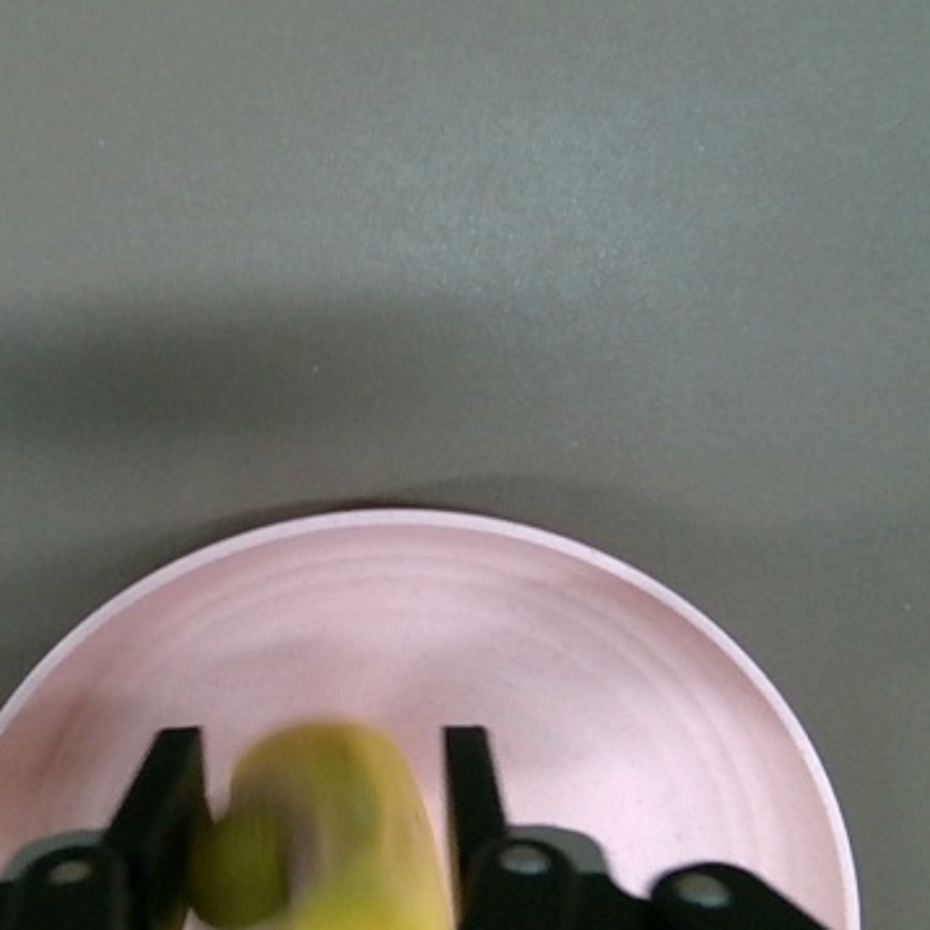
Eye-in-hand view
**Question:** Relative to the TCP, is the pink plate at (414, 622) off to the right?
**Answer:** yes

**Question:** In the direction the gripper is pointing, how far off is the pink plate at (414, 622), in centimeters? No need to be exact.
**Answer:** Looks like 6 cm.

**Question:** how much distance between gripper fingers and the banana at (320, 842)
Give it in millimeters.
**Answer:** About 10 mm straight-line.

